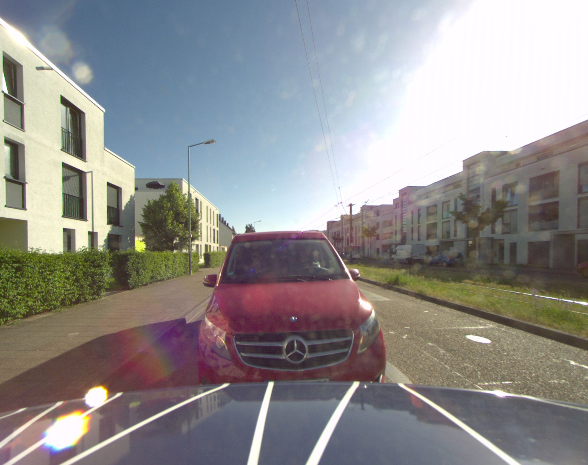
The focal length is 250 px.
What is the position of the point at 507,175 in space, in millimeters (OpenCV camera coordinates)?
(22259, -5798, 29618)

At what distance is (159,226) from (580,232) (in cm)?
2913

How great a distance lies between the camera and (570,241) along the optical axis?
2183 cm

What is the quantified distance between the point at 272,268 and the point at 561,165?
30.7 metres

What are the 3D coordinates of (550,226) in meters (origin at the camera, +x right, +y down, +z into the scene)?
(22.90, -0.32, 25.25)

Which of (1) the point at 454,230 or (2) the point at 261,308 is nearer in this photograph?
(2) the point at 261,308

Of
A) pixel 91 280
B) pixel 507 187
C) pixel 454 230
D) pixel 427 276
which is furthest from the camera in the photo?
pixel 454 230

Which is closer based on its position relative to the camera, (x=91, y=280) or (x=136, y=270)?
(x=91, y=280)

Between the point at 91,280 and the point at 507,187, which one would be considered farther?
the point at 507,187

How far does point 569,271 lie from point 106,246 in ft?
101

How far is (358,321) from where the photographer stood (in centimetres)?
238

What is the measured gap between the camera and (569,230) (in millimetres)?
23685

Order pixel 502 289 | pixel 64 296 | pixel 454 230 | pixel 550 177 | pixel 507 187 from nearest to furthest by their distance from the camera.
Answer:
1. pixel 64 296
2. pixel 502 289
3. pixel 550 177
4. pixel 507 187
5. pixel 454 230

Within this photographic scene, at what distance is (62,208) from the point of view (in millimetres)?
10252

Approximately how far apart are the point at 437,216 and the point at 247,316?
4400 cm

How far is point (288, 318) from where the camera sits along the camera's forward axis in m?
2.29

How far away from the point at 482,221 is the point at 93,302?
27847 millimetres

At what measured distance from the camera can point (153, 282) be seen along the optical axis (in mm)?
10862

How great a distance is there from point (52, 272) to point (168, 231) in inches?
537

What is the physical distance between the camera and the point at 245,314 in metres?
2.36

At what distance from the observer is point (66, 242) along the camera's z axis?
33.9 ft

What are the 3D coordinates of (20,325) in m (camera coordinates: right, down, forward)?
(-5.93, 1.99, 4.77)

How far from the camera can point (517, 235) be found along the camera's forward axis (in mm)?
28040
